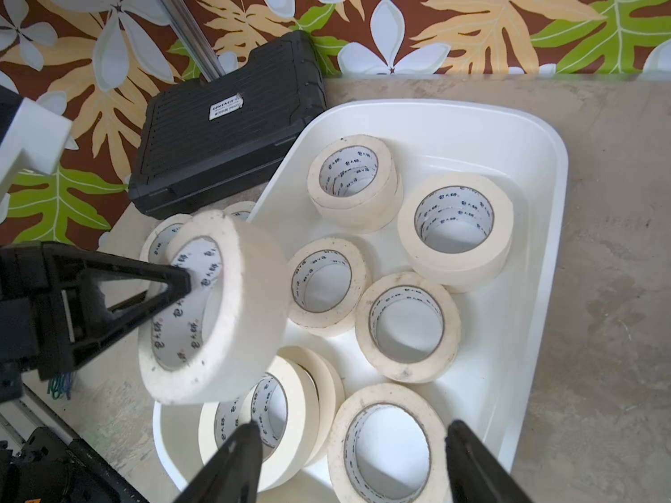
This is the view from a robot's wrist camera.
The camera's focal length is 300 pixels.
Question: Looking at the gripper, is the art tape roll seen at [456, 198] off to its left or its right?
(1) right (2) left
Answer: 1

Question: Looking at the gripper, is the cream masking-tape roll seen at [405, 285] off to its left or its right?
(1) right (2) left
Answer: 1

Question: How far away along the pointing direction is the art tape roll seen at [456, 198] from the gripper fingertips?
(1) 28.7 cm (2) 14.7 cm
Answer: 1

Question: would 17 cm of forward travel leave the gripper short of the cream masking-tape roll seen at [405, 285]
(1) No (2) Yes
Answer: 2

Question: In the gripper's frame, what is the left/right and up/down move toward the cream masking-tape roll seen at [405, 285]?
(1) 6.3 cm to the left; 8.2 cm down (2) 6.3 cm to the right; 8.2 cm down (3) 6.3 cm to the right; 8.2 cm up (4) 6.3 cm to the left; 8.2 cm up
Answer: 2

